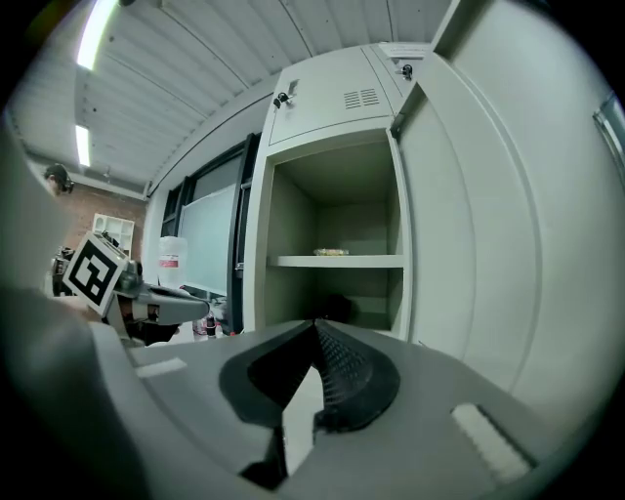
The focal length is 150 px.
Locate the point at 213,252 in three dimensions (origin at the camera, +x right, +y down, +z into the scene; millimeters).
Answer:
(-1120, 51, 1458)

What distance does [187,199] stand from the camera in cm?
196.0

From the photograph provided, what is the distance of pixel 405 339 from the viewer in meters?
0.15

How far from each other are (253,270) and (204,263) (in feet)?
5.75

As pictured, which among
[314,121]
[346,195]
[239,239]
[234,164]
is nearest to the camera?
[314,121]

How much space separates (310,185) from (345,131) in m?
0.23

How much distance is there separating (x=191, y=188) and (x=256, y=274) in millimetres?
2846

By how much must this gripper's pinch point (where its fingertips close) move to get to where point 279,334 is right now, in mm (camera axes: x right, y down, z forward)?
(-13, -1, -27)

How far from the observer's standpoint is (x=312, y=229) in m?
0.57

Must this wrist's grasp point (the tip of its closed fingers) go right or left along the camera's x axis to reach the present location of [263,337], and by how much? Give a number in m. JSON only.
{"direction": "left", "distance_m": 0.022}

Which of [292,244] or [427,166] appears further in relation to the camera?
[292,244]

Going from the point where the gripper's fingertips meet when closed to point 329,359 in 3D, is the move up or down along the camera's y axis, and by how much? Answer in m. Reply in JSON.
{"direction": "down", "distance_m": 0.024}

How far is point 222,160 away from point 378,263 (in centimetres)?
230.2

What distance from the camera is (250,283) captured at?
9.95 inches

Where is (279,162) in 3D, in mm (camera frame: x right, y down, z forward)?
(-72, -180, 282)

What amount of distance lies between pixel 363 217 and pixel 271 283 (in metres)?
0.43

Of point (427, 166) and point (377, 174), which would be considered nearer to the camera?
point (427, 166)

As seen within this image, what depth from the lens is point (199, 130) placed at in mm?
1287

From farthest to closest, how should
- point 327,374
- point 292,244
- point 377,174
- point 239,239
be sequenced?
point 239,239 > point 292,244 > point 377,174 > point 327,374

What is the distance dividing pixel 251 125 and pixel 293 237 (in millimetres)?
1626

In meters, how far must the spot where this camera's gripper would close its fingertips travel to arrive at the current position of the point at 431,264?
0.15

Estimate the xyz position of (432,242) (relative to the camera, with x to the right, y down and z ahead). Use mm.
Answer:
(132, -6, 139)

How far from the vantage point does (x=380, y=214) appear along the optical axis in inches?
21.21

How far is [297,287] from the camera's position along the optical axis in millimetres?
454

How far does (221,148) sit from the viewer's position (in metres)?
1.52

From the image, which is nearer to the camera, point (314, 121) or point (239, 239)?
point (314, 121)

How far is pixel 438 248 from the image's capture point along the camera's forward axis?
0.418 ft
